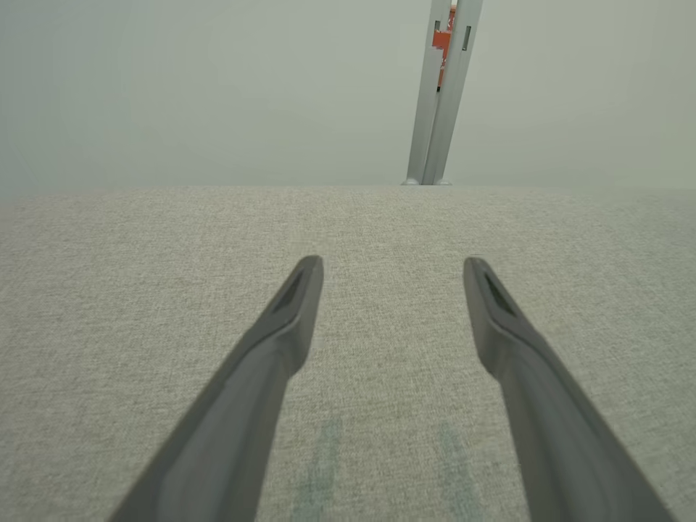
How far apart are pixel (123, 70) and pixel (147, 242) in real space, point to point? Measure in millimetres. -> roughly 421 millimetres
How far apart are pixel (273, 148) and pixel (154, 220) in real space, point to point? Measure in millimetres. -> roughly 375 millimetres
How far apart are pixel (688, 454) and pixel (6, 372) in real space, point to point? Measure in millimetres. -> roughly 307 millimetres
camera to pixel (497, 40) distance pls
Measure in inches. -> roughly 21.0 inches
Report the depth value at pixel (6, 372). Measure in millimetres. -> roughly 167 millimetres
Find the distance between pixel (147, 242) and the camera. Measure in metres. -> roughly 0.248 metres
